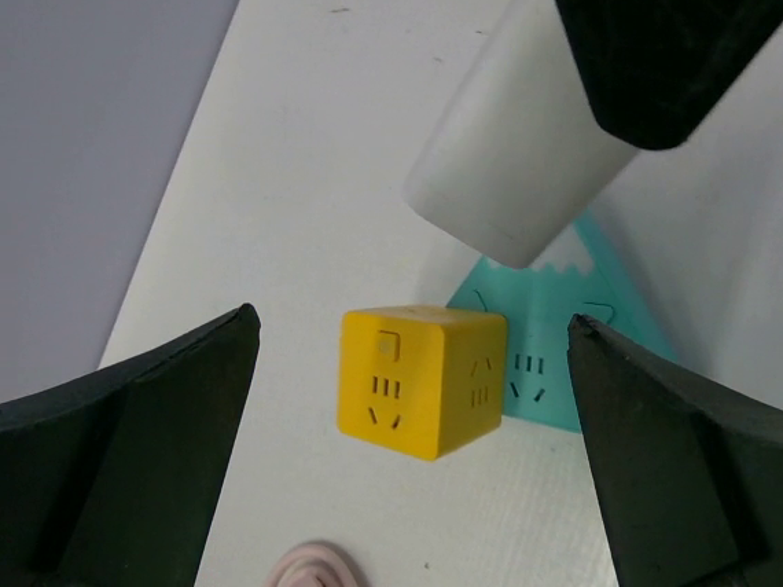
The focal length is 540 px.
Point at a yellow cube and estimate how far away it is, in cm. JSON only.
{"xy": [422, 366], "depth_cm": 23.0}
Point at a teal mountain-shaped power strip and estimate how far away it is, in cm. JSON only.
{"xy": [577, 278], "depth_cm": 25.4}
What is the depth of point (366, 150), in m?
0.411
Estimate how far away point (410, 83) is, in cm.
40.3
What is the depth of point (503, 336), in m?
0.268
